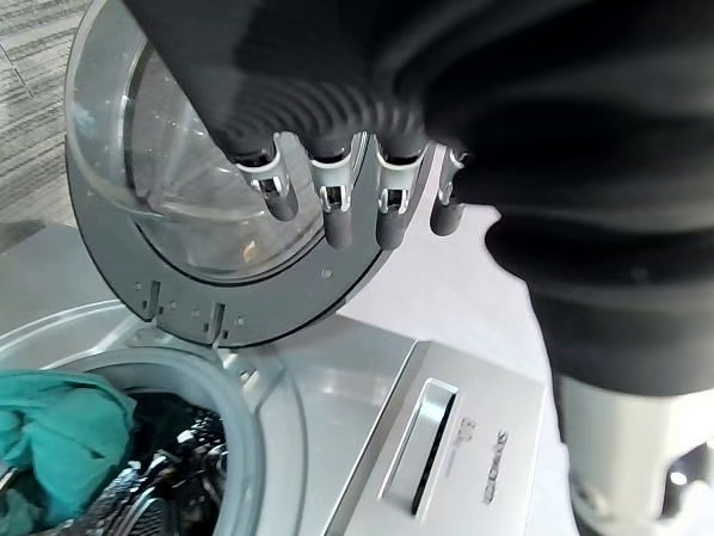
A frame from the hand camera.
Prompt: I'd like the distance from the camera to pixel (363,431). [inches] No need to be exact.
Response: 12in

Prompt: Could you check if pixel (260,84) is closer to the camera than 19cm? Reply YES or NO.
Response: YES

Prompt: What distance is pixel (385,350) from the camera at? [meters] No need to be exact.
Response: 0.37m

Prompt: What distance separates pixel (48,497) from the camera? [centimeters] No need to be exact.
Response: 35cm

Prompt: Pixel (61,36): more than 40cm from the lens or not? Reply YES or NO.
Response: YES

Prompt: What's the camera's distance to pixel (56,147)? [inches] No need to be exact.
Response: 25in

